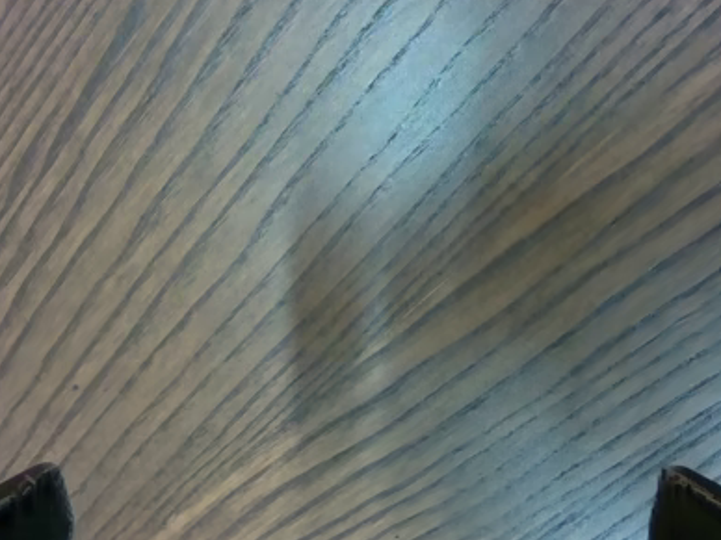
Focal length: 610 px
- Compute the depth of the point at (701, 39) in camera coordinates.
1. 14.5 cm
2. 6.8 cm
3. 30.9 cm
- 1
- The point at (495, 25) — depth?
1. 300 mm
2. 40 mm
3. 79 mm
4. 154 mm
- 4
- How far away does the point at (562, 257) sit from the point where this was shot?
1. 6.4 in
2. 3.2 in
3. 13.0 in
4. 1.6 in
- 1
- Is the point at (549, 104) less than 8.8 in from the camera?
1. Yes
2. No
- 1
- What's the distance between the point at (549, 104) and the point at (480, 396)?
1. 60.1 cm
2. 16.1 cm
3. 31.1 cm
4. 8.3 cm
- 4
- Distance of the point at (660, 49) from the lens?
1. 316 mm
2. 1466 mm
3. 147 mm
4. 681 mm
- 3
